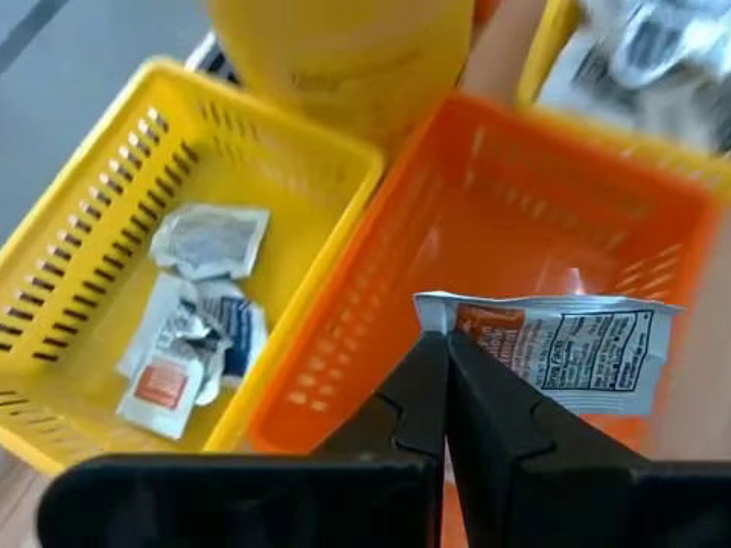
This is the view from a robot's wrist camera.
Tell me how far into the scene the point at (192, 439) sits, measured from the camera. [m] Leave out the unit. 0.212
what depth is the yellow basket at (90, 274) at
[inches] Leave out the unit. 8.9
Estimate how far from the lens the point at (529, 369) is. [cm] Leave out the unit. 10.7
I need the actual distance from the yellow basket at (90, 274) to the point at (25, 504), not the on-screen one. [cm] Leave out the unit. 10.2
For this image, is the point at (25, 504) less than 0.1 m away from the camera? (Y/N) N
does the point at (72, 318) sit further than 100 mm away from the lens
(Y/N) Y
